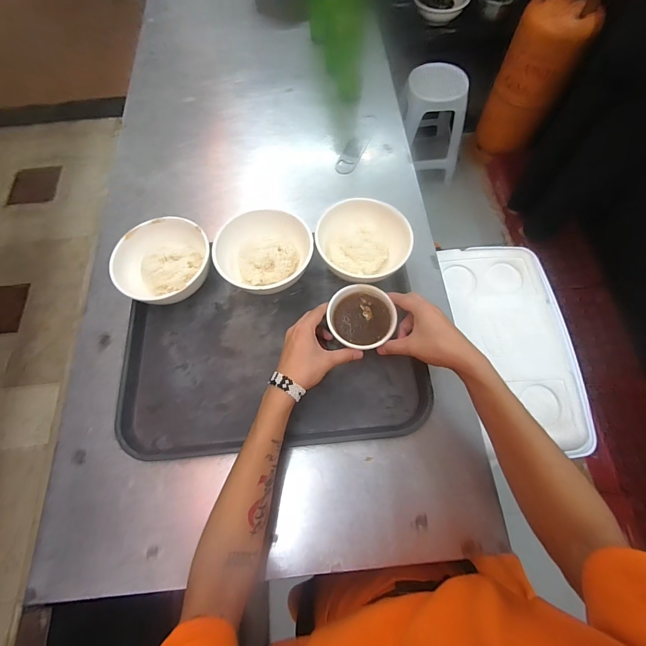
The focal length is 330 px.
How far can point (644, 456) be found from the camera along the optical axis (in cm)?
136.4

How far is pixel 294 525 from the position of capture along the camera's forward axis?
1.418 ft

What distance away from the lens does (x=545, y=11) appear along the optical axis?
4.467 ft

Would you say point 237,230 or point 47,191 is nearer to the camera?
point 237,230

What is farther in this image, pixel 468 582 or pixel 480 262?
pixel 480 262

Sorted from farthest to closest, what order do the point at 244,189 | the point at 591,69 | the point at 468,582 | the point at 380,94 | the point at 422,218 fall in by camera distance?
the point at 591,69, the point at 380,94, the point at 244,189, the point at 422,218, the point at 468,582

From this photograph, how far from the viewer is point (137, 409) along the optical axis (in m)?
0.48

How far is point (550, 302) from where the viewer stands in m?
0.72

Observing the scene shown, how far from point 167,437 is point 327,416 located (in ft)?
0.75

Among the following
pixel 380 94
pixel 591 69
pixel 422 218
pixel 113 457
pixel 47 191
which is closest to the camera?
pixel 113 457

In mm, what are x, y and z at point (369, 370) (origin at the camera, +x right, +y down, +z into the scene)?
(68, 70, 493)

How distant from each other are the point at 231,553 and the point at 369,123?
31.64 inches

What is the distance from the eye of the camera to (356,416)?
1.566 ft

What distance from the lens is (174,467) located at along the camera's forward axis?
0.46 metres

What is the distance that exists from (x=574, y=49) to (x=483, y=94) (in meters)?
0.41

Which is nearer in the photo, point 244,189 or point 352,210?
point 352,210

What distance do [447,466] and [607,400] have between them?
1.44m

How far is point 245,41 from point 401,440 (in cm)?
102.3

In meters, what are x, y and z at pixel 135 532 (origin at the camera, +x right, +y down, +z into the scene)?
(-0.242, 0.271, 0.430)

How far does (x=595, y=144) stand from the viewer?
140.1 cm

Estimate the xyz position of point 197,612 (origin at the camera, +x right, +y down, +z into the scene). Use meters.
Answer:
(-0.120, 0.275, 0.317)

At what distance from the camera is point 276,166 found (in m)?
0.69

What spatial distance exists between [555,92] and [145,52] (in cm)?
164.9
